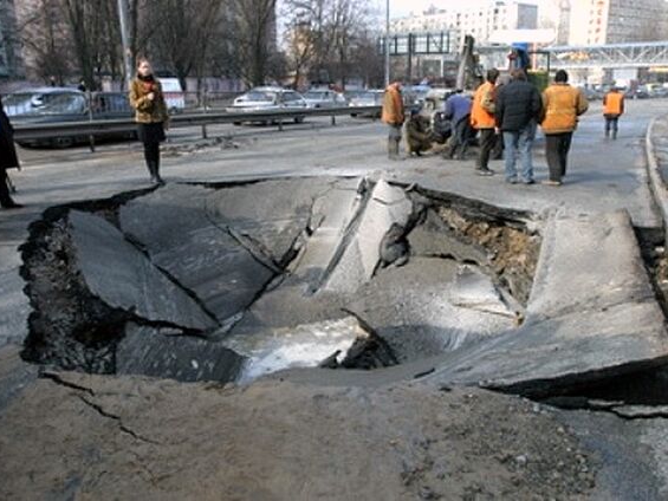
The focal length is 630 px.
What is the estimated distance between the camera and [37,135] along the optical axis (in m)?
14.1

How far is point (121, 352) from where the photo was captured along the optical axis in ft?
17.1

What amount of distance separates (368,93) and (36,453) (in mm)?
33262

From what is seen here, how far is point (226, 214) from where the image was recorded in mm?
9177

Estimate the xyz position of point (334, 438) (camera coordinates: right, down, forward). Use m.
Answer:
(0.00, 0.92, 3.10)

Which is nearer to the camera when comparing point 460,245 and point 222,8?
point 460,245

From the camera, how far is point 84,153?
14937 mm

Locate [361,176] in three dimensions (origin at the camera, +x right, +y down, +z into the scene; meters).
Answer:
(0.43, -1.18, 10.14)

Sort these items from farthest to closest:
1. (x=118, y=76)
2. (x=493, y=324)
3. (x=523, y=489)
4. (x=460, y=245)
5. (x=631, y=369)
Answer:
(x=118, y=76) → (x=460, y=245) → (x=493, y=324) → (x=631, y=369) → (x=523, y=489)

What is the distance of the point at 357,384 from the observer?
4.32 m

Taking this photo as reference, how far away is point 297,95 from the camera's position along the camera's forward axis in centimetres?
2804

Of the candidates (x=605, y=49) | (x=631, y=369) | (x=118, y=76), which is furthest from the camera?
(x=605, y=49)

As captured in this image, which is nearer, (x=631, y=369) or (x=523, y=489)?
(x=523, y=489)

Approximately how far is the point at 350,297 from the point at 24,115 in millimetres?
12743

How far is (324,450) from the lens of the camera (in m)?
3.00

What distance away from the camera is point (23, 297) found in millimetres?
5192

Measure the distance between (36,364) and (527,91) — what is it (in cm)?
761

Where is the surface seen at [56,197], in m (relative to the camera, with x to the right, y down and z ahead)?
(-3.87, -0.73, 8.77)

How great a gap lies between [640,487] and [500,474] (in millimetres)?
590

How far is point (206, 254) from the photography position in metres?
8.41

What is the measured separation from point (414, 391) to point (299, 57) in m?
56.5

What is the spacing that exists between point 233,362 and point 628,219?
463 cm

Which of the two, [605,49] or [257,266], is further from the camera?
[605,49]
